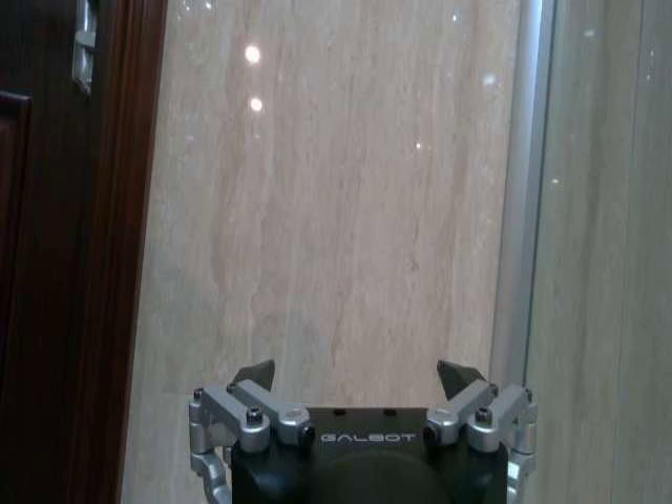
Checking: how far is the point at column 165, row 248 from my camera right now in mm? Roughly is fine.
425 mm

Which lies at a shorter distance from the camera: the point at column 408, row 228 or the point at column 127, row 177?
the point at column 127, row 177

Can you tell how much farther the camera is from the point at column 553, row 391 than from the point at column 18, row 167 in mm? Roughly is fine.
94 mm

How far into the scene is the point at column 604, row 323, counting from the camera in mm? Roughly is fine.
594 mm

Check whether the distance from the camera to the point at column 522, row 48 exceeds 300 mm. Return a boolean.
true

